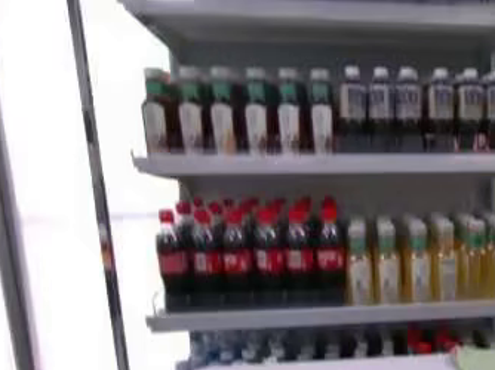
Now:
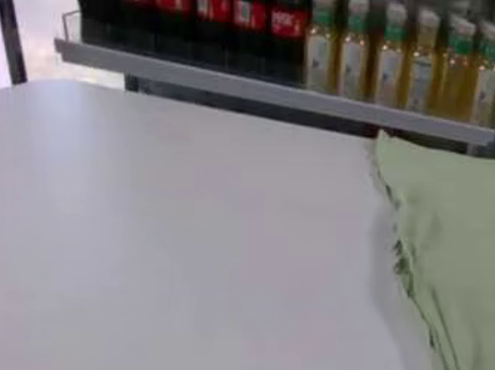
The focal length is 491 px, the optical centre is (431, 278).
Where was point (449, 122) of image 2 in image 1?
[480, 302]
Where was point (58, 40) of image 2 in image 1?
[148, 317]
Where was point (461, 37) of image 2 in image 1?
[474, 233]
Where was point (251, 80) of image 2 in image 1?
[308, 310]
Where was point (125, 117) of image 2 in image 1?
out of view
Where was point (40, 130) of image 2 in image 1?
out of view
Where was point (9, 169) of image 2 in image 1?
out of view
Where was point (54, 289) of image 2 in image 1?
out of view
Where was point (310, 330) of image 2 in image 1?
out of view
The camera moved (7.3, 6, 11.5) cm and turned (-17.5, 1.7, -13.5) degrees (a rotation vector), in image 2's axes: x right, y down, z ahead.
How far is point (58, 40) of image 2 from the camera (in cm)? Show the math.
Same point in image 1: (148, 317)
Lens distortion: small
With the camera's turn undone = (148, 317) rotated by (17.5, -1.7, 13.5) degrees = (132, 91)
Disparity in x = 132 - 58 = 74 px
Pixels from centre = 132 - 431 = -299 px
Depth = (focal length · move right - pixels from centre · move ahead) / disparity = (491 · 7.3 - (-299) · 11.5) / 74 = (3584.3 - (-3438.5)) / 74 = 7022.8 / 74 = 94.9 cm
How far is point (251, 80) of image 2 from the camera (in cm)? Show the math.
Same point in image 1: (308, 310)
Lens distortion: small
With the camera's turn undone = (308, 310) rotated by (17.5, -1.7, 13.5) degrees = (302, 125)
Disparity in x = 302 - 251 = 51 px
Pixels from centre = 302 - 431 = -129 px
Depth = (focal length · move right - pixels from centre · move ahead) / disparity = (491 · 7.3 - (-129) · 11.5) / 51 = (3584.3 - (-1483.5)) / 51 = 5067.8 / 51 = 99.4 cm
